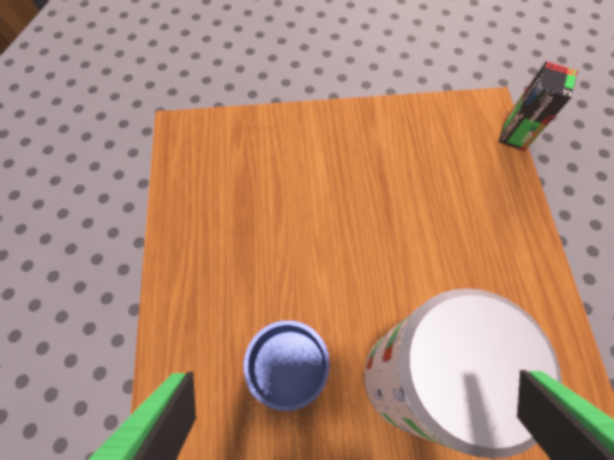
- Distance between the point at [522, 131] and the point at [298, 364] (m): 0.254 meters
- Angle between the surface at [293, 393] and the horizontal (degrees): 0 degrees
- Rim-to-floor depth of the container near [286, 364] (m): 0.032 meters
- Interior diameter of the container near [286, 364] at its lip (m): 0.046 meters
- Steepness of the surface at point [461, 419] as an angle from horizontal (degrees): 0 degrees
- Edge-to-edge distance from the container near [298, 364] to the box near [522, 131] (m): 0.230 meters
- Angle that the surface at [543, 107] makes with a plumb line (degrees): 0 degrees
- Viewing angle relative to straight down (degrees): 23 degrees
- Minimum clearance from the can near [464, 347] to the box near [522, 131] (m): 0.180 meters
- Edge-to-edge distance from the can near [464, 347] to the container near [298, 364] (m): 0.025 meters
